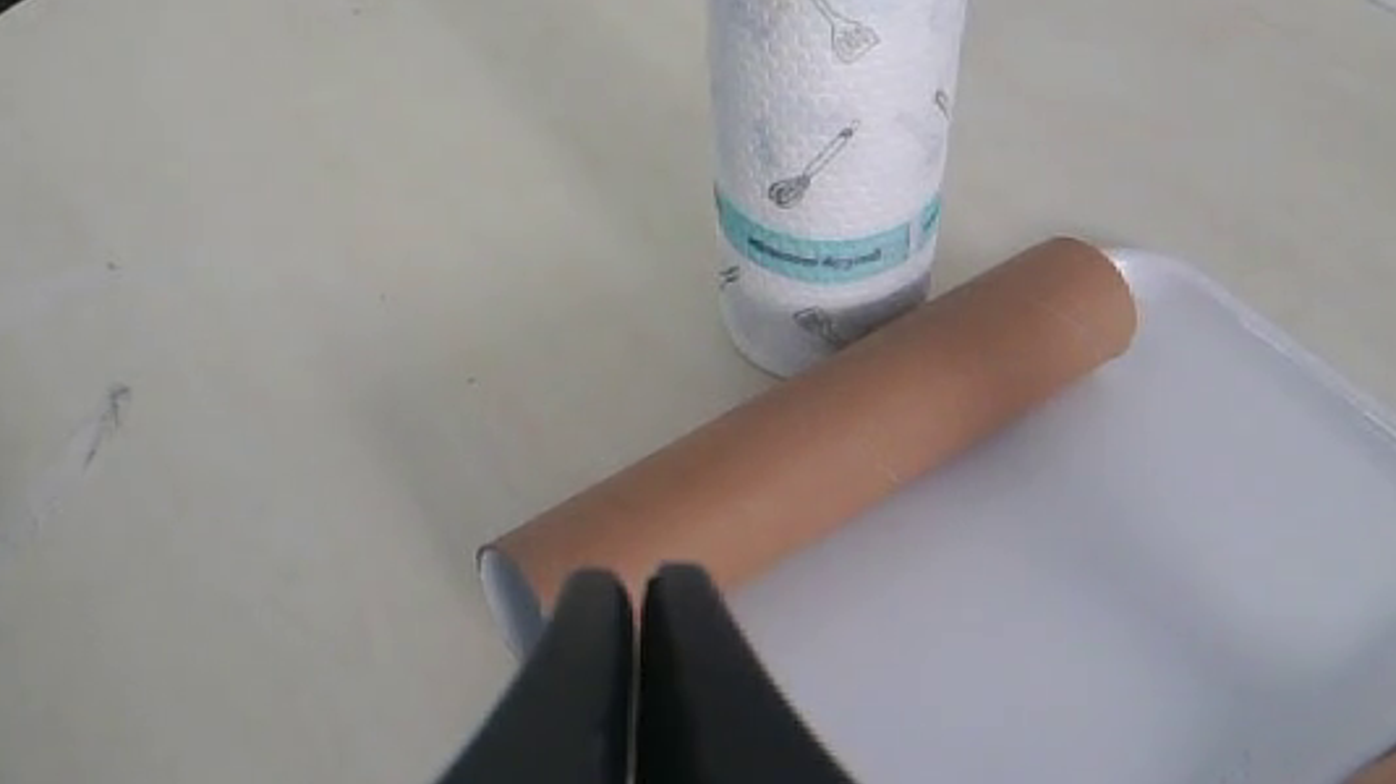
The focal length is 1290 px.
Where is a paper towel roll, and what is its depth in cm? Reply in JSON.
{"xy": [835, 32], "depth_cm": 37.9}
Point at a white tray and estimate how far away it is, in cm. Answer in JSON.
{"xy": [1175, 607], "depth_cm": 42.2}
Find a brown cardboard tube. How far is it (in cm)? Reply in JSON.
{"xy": [861, 437], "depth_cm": 42.1}
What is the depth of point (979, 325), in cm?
44.6
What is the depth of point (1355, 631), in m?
0.414
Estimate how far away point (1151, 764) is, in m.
0.386
